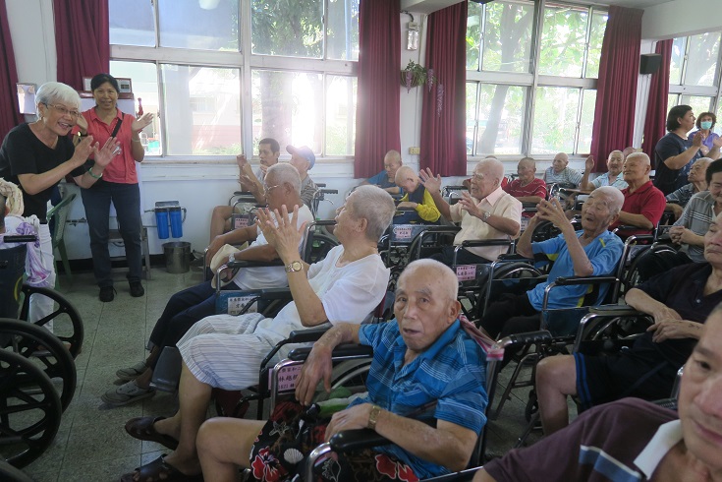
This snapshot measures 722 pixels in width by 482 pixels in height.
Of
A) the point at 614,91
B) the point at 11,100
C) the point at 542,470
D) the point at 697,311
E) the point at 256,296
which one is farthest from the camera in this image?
the point at 614,91

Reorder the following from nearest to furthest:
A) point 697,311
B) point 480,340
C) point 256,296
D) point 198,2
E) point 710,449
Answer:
point 710,449, point 480,340, point 697,311, point 256,296, point 198,2

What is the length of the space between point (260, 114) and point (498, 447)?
13.7ft

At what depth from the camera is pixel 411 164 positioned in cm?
581

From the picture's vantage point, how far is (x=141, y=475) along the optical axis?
1.61 m

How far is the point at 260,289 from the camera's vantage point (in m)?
2.05

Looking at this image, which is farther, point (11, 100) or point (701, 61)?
point (701, 61)

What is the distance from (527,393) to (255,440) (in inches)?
65.3

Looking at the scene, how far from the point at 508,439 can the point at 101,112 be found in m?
3.50

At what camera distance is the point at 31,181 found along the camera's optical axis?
2.55 meters

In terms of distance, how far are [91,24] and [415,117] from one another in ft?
11.1

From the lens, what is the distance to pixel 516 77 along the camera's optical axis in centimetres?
636

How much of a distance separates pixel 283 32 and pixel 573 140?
4.56 metres

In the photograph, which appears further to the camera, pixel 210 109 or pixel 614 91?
pixel 614 91

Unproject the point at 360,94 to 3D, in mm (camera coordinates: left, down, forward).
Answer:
(11, -1627, 5293)

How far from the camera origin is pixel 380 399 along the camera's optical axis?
1378 millimetres

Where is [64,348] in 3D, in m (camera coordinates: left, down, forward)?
(1.26, 0.46, 2.01)

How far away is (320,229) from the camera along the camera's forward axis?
12.8ft

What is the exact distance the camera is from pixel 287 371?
1499 mm

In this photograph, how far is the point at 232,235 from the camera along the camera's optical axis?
2.71 meters

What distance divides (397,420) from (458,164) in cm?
520

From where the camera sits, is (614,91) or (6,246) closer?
(6,246)

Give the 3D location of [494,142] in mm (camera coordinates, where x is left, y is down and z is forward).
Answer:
(-1853, -1369, 6582)
